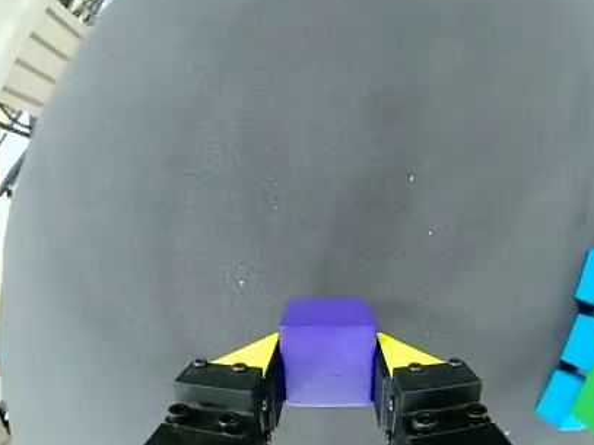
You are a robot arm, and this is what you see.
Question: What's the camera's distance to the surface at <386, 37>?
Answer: Approximately 12.8 centimeters

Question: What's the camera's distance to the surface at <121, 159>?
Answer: Approximately 13.7 centimeters

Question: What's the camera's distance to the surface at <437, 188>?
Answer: Approximately 12.4 centimeters

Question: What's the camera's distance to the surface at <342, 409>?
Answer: Approximately 12.6 centimeters

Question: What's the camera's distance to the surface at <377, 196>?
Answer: Approximately 12.7 centimeters

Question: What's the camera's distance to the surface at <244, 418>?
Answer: Approximately 6.6 centimeters

